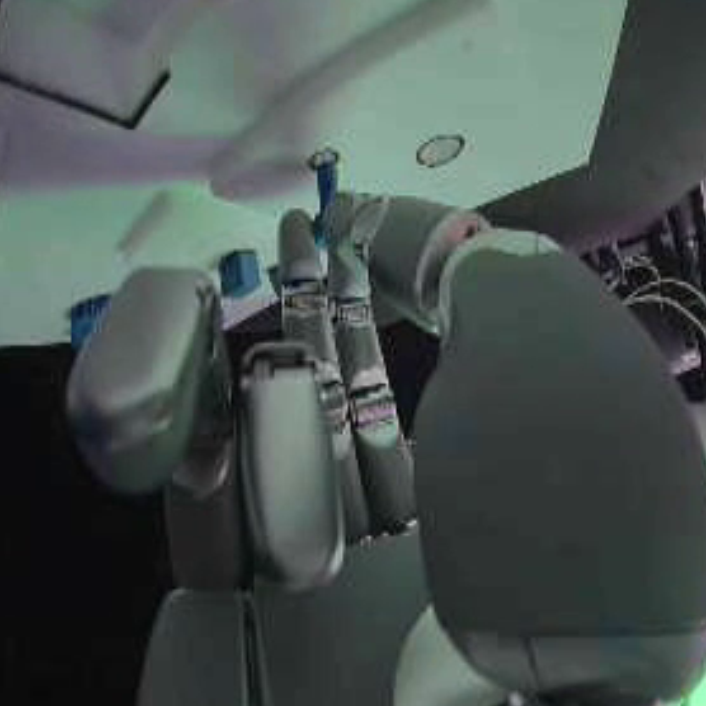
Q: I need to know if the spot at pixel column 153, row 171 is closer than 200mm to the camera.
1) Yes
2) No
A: 1)
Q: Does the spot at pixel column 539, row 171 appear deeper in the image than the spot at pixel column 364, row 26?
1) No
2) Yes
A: 2)
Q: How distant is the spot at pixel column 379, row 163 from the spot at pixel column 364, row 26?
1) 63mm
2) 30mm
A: 1)
